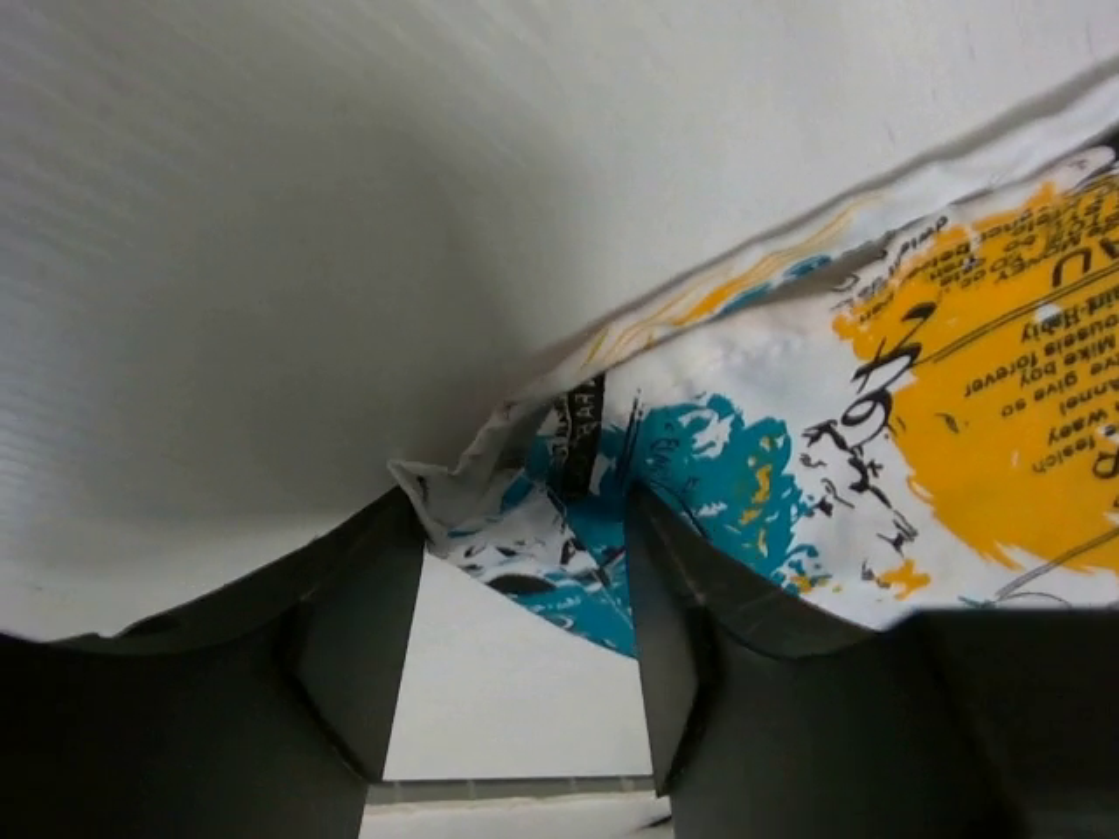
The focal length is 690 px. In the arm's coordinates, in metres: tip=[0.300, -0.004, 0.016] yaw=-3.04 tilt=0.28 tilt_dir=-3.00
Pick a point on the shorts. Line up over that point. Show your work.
Shorts: at (735, 455)
Spot straight below the gripper: (521, 503)
Gap right in the picture: about 0.044 m
Gap up in the picture: about 0.012 m
Picture right, in the arm's axes = (cos(yaw), sin(yaw)) = (cos(-3.04), sin(-3.04)) = (-0.995, -0.101)
Picture up, in the arm's axes = (-sin(yaw), cos(yaw)) = (0.101, -0.995)
Move = gap right * picture right + gap up * picture up = 0.044 * (-0.995, -0.101) + 0.012 * (0.101, -0.995) = (-0.043, -0.016) m
New position = tip + move = (0.300, -0.004) + (-0.043, -0.016) = (0.257, -0.020) m
Distance to move = sqrt((-0.043)^2 + (-0.016)^2) = 0.046 m
Lined up to begin with (within 0.02 m)? 0.046 >= 0.02, so no
